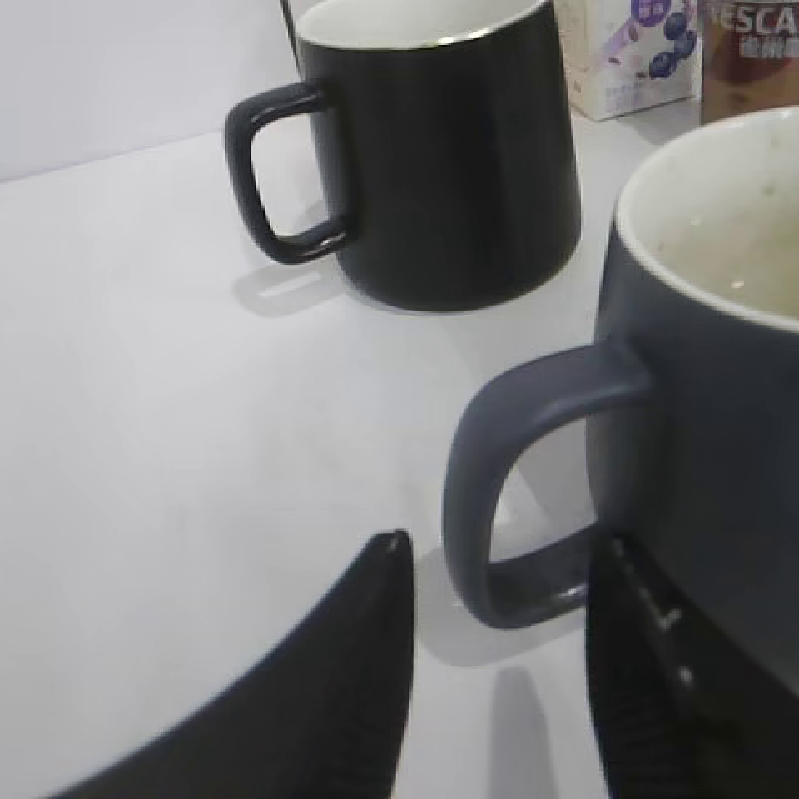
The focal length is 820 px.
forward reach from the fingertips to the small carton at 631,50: 30.1 centimeters
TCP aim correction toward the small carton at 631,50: right 6.5 centimeters, up 7.4 centimeters
